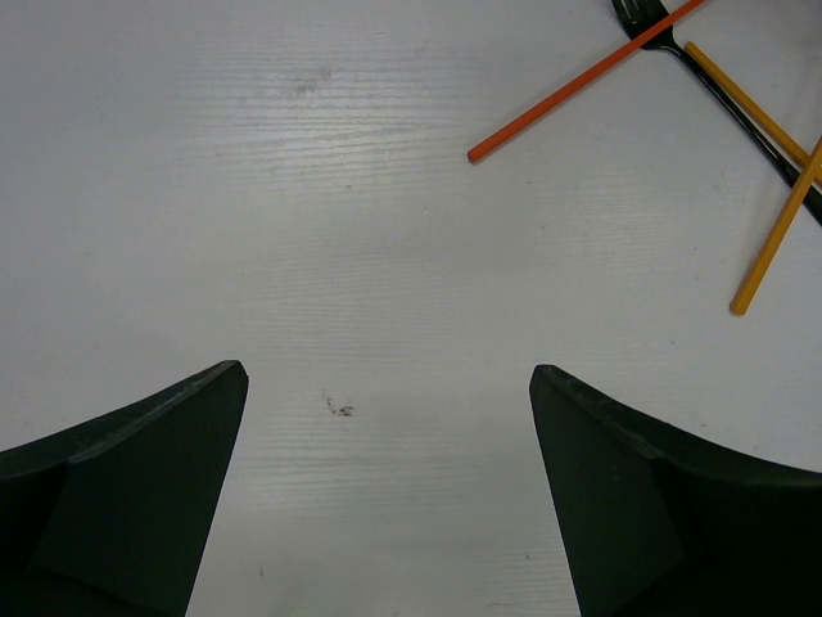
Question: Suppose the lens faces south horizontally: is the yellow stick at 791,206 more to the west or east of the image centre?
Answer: west

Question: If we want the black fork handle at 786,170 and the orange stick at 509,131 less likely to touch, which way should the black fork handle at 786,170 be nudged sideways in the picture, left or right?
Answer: right

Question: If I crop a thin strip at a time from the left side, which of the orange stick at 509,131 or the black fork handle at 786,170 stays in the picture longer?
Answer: the black fork handle

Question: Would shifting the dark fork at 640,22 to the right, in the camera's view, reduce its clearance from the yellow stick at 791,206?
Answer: yes

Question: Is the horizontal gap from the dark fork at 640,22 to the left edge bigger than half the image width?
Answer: yes

